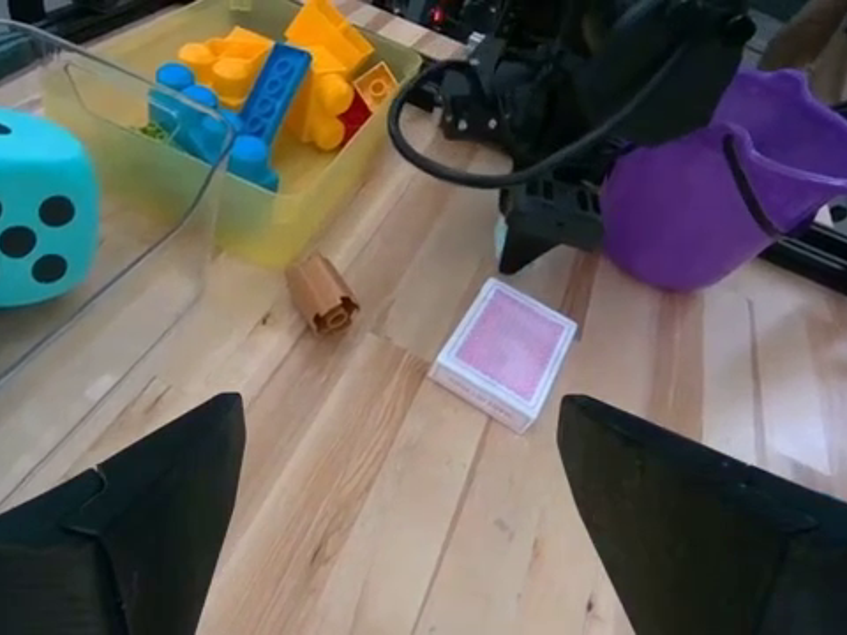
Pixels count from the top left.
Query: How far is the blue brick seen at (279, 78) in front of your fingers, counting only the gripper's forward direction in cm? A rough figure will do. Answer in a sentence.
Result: The gripper's remaining advance to be level with the blue brick seen at (279, 78) is 37 cm.
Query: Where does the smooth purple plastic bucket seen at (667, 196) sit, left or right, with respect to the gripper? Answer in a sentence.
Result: Relative to my fingers, the smooth purple plastic bucket is on my right.
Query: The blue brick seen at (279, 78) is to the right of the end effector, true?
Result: Nope.
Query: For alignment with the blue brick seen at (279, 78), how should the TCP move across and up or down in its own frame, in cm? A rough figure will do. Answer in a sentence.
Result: To center the blue brick seen at (279, 78) on the tool axis, the gripper moves 7 cm to the left and 8 cm up.
